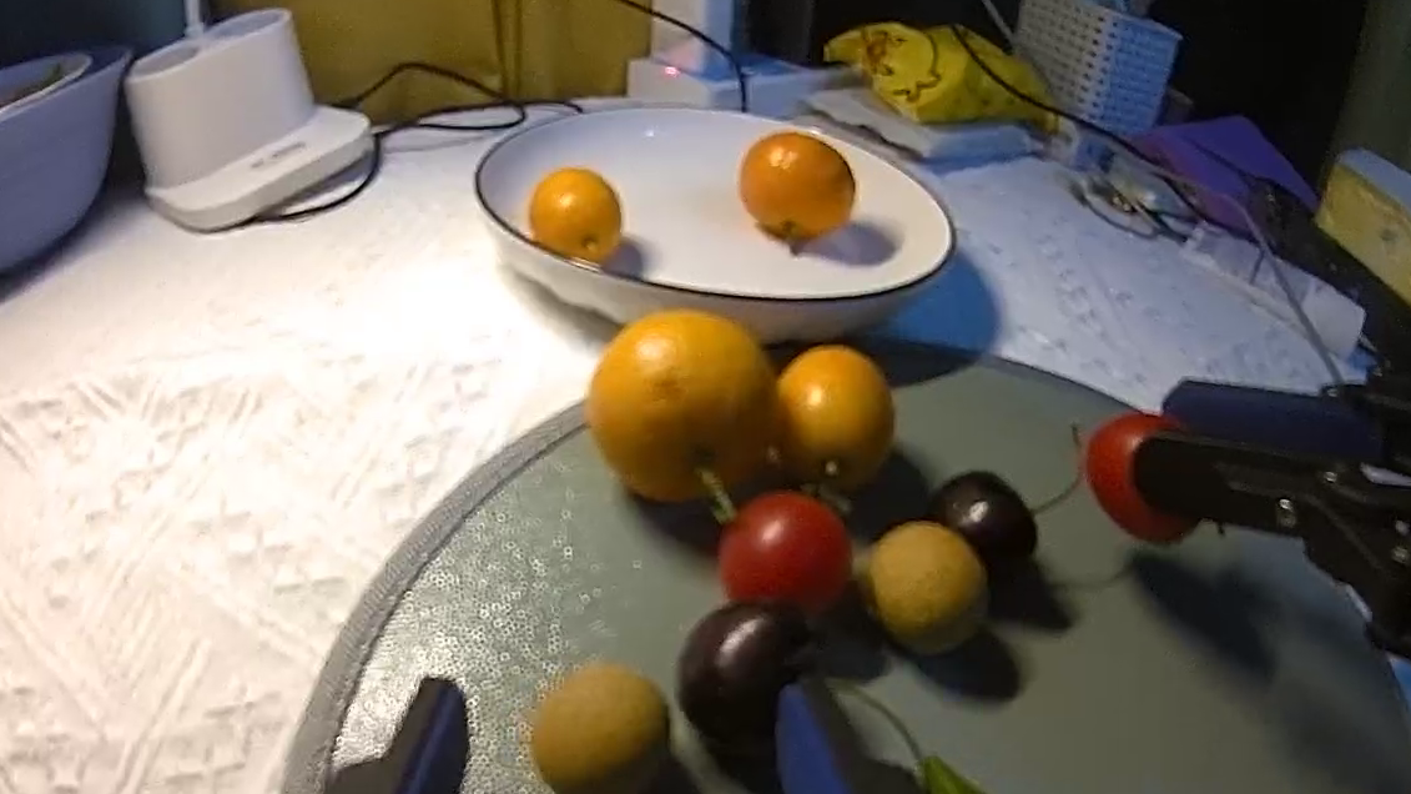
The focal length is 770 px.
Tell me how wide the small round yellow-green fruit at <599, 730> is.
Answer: 0.024 m
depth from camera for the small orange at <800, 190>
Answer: 0.250 m
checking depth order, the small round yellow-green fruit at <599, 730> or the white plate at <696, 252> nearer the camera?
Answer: the small round yellow-green fruit
